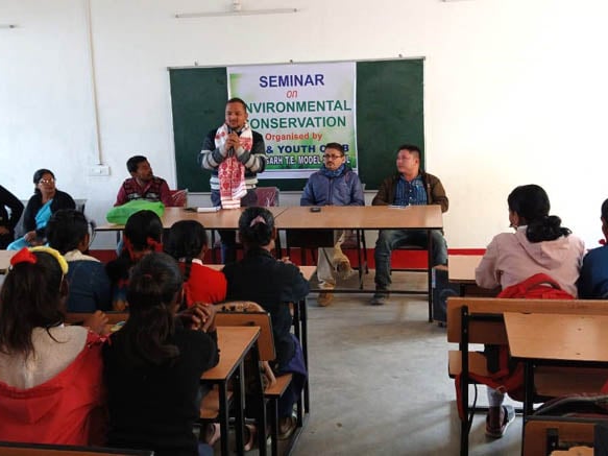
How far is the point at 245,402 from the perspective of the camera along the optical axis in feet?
9.56

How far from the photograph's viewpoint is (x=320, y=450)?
3.16m

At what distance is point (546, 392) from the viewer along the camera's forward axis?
2.54 m

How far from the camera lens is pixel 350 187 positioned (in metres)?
6.07

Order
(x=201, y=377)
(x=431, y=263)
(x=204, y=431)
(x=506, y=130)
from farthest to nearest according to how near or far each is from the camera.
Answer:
(x=506, y=130), (x=431, y=263), (x=204, y=431), (x=201, y=377)

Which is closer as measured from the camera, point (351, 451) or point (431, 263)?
point (351, 451)

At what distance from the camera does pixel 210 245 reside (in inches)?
255

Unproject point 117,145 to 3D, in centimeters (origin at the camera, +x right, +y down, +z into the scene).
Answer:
(-175, -77, 690)

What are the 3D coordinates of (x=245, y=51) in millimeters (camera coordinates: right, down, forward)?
(-521, -1574, 6522)

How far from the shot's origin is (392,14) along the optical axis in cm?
620

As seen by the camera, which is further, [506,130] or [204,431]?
[506,130]

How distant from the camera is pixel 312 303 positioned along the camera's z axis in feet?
18.3

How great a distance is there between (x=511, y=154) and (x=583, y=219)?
83 cm

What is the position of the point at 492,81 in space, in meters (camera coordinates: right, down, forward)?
(1.60, -1.24, 6.14)

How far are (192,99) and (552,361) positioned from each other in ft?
16.6

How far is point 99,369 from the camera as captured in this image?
203 centimetres

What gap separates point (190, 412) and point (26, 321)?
0.50 m

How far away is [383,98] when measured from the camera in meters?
6.33

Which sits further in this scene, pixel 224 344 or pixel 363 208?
pixel 363 208

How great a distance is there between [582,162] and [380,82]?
185 cm

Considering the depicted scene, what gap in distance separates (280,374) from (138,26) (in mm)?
4609

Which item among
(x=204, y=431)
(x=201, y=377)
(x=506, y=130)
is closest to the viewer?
(x=201, y=377)

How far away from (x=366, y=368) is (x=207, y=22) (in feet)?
12.4
